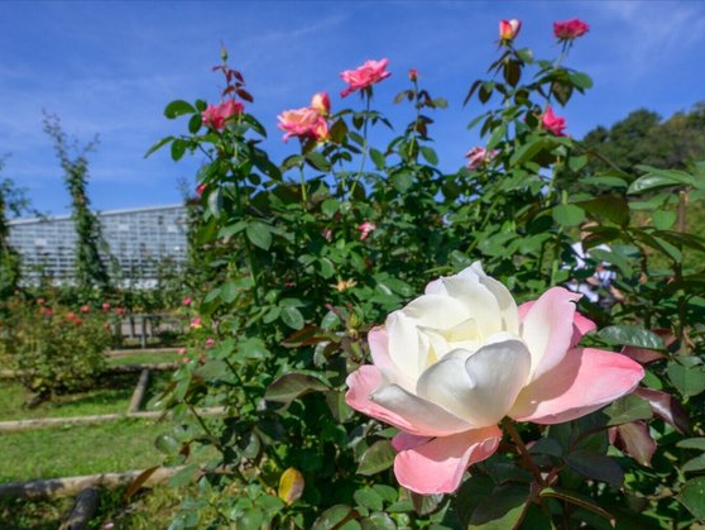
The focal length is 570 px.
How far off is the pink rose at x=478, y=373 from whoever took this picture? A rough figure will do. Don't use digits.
Two hundred twenty-three millimetres.
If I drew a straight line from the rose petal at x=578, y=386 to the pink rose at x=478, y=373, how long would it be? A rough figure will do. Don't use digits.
Forty-four millimetres.
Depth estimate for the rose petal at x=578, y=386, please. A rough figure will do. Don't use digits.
Two hundred thirty-two millimetres.
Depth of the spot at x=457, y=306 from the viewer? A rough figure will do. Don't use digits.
Two hundred forty-eight millimetres.
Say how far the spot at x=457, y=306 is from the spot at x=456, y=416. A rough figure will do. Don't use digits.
Forty-seven millimetres.
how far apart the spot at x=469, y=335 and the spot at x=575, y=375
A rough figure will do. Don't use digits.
Forty-five millimetres.
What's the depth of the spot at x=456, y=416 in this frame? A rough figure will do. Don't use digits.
Two hundred twenty-eight millimetres.
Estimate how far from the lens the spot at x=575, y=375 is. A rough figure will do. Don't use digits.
Two hundred thirty-four millimetres.
